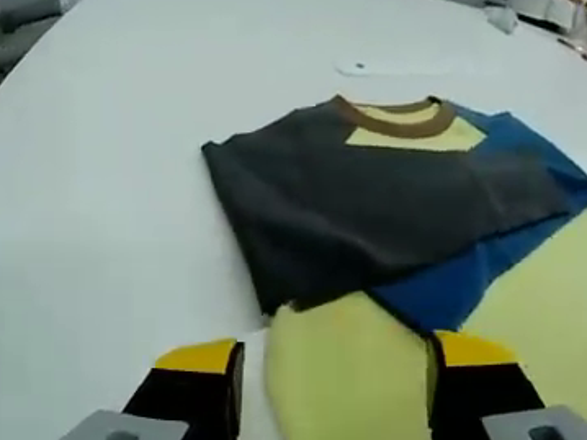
The camera is separated from pixel 417,121 by 31 cm.
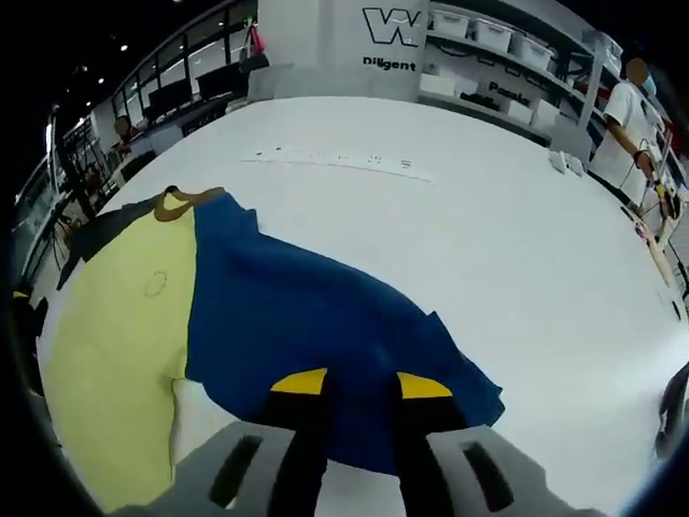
The camera is separated from pixel 404,144 by 33 cm.
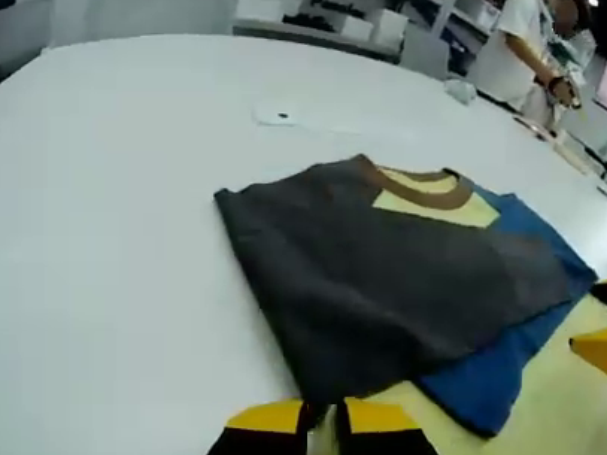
The camera is separated from pixel 497,72 by 113 cm.
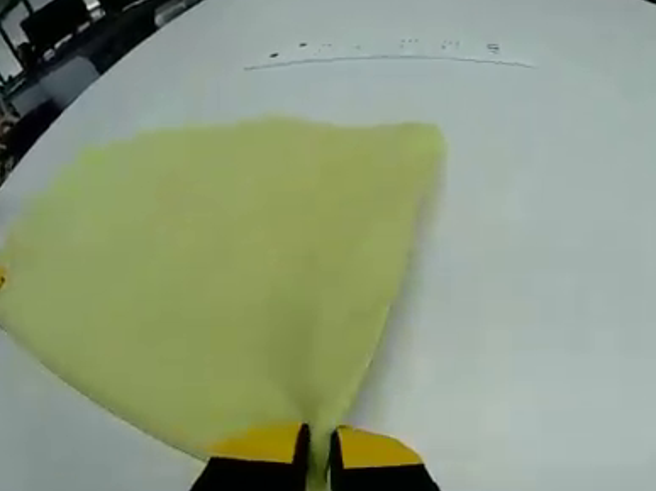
The camera is separated from pixel 597,226 by 15 cm.
